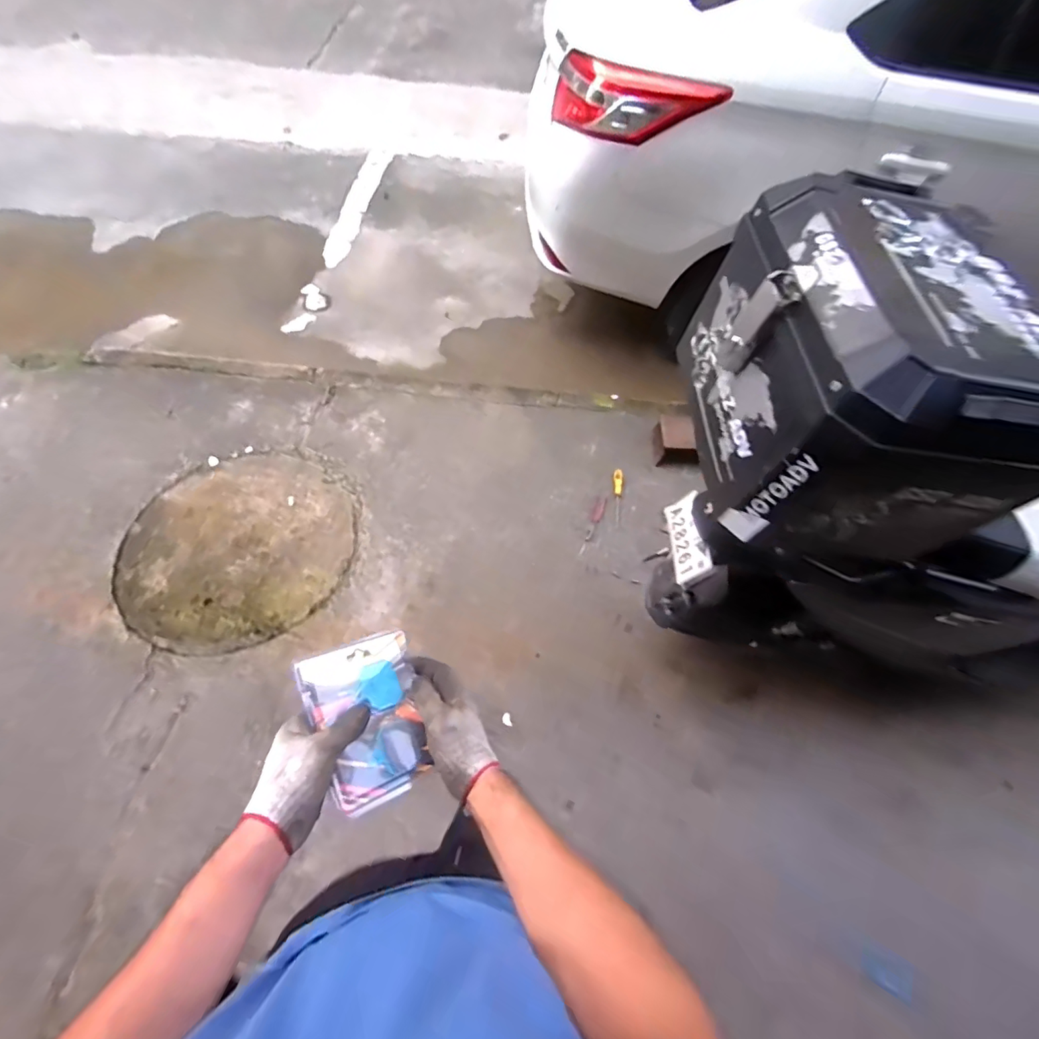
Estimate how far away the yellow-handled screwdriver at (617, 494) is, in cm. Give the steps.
Edges: (618, 468), (618, 527)
True span across the view ~ 21.7 cm
Span in the image = 527 - 468 = 59 px
Focal length ~ 480 px
Depth = focal length * true span / span in the image = 480 * 21.7 / 59 = 176.5 cm
